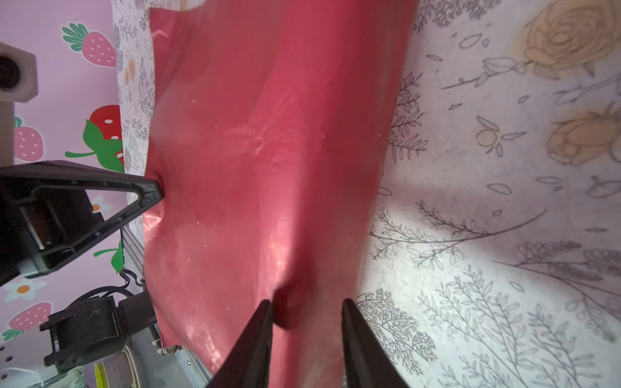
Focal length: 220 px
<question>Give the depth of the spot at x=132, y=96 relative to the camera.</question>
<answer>0.442 meters from the camera.</answer>
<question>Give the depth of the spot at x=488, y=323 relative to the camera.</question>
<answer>0.113 meters from the camera.</answer>
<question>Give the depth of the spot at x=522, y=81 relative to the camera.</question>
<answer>0.096 meters from the camera.</answer>
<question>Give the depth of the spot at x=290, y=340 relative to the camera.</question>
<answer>0.093 meters from the camera.</answer>
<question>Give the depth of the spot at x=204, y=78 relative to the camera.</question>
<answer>0.113 meters from the camera.</answer>
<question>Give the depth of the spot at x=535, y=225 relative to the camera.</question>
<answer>0.098 meters from the camera.</answer>
